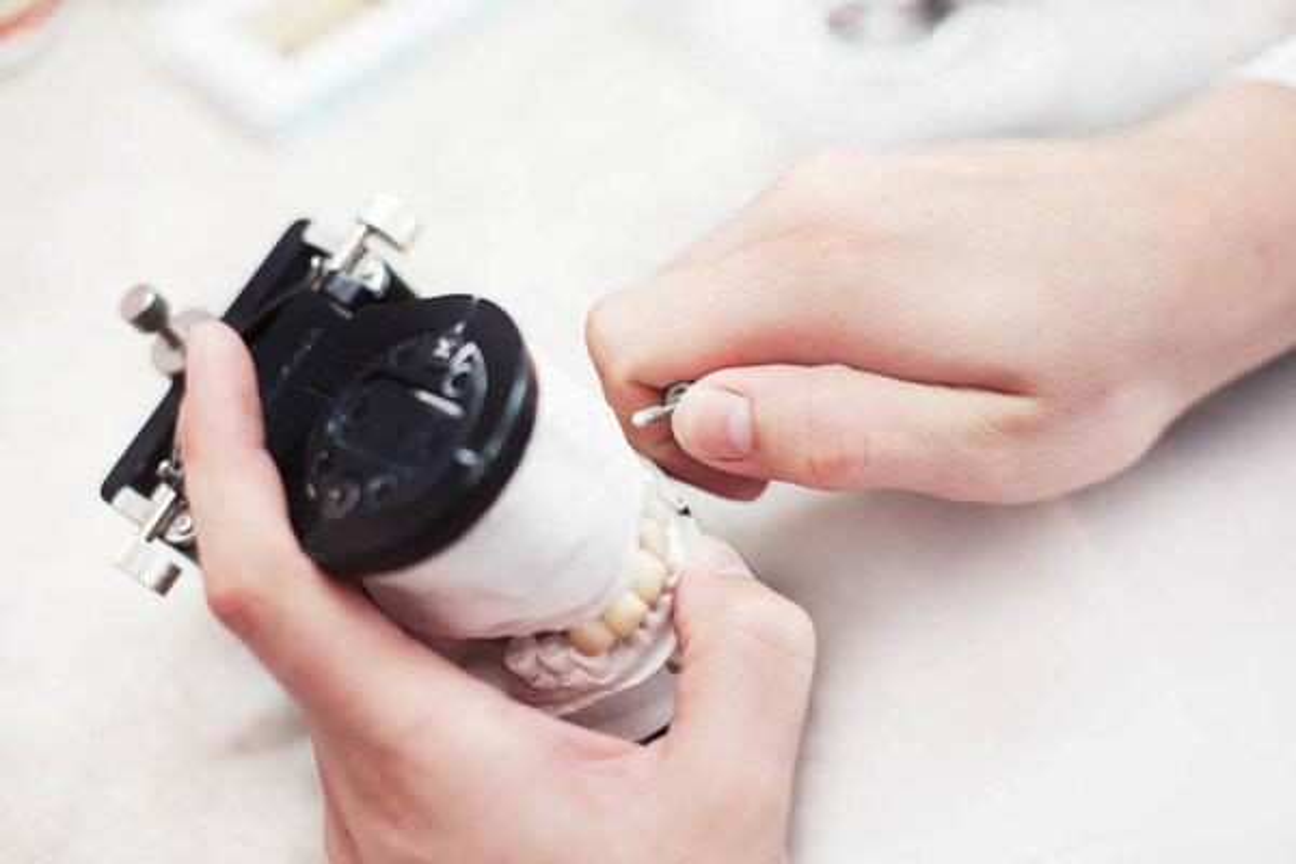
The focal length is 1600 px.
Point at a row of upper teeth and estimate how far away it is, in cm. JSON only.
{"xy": [638, 592], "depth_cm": 32.3}
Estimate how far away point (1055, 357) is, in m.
0.357
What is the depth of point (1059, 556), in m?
0.389
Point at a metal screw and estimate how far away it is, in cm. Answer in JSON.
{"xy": [160, 322], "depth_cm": 36.1}
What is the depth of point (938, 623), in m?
0.383
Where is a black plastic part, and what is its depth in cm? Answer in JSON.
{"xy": [368, 411], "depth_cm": 29.6}
